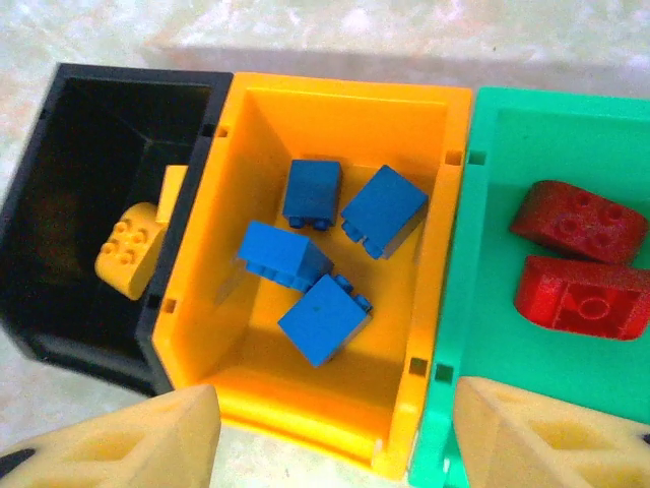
If this photo is mirrored horizontally, which side of the blue brick at (384, 212) will the yellow lego at (125, 264) be on, left or right? Format: JSON
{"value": "right"}
If the photo is flipped horizontally, on which side of the yellow lego at (125, 264) would the blue brick at (384, 212) appear: right or left? Format: JSON
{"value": "left"}
